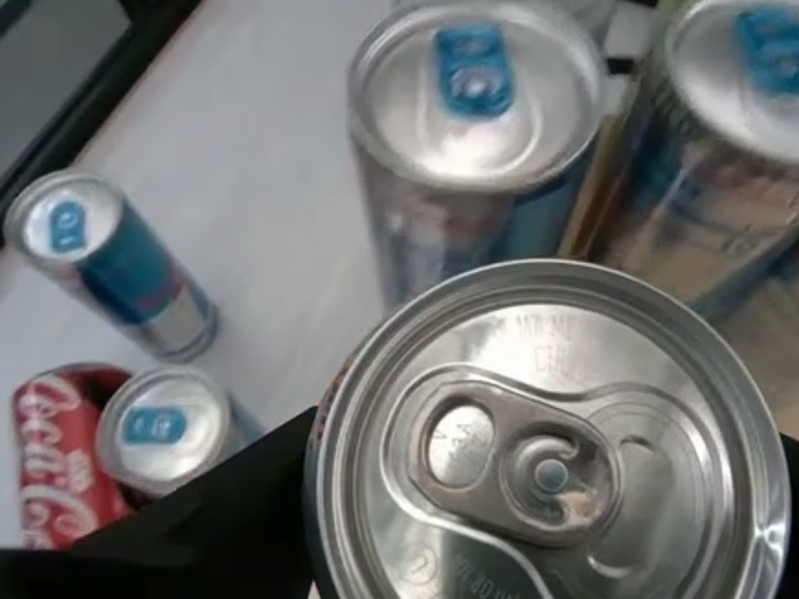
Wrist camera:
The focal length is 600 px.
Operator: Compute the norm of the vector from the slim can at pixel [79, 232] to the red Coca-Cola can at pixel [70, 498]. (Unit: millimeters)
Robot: About 130 millimeters, straight-line.
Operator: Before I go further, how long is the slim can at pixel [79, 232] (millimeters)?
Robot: Somewhere around 136 millimeters.
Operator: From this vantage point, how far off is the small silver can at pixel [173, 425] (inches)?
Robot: I'd say 9.3 inches.
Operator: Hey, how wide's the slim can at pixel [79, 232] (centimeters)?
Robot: It measures about 4.9 centimeters.
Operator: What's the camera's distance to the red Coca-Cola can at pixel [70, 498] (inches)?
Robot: 11.4 inches.
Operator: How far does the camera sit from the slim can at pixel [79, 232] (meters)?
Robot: The depth is 0.271 meters.
